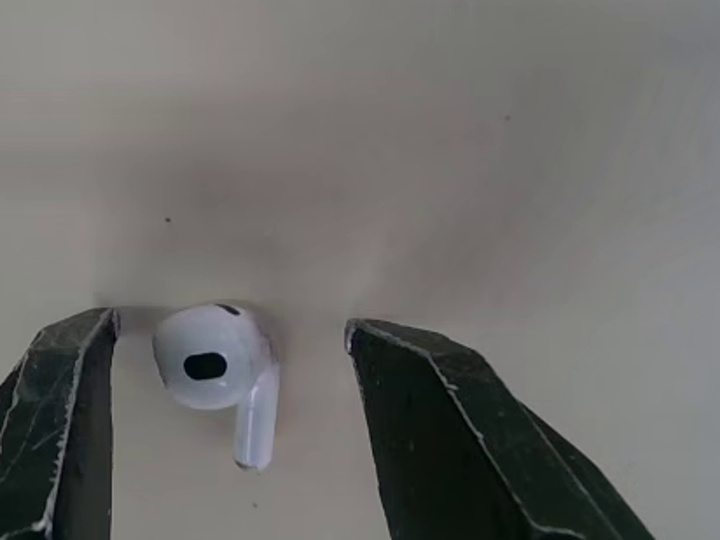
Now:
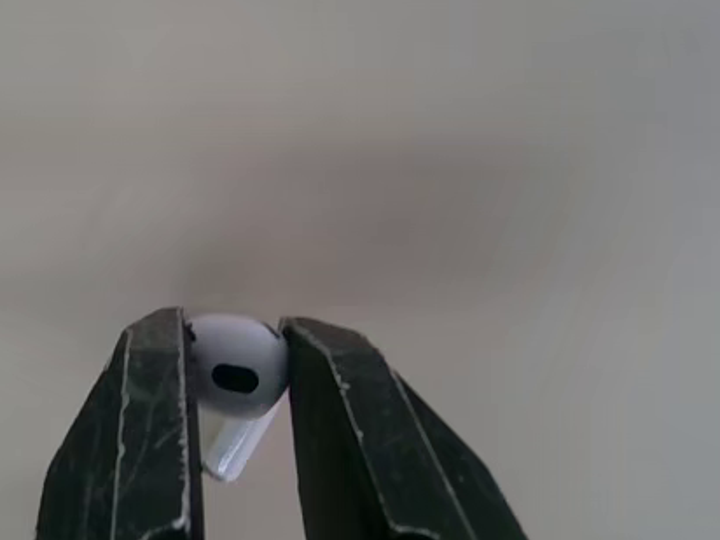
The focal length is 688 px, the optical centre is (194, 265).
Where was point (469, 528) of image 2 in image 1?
on the gripper
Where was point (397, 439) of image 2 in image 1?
on the gripper
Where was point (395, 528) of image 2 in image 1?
on the gripper
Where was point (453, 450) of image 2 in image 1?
on the gripper
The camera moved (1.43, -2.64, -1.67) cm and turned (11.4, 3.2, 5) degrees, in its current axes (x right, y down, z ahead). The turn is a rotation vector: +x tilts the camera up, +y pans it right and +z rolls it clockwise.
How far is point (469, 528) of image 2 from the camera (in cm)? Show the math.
Match in image 1: it moves with the camera, so can't triangulate
Estimated depth ≈ 6.0 cm
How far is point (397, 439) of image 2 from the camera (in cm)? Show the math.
Match in image 1: it moves with the camera, so can't triangulate
Estimated depth ≈ 6.8 cm
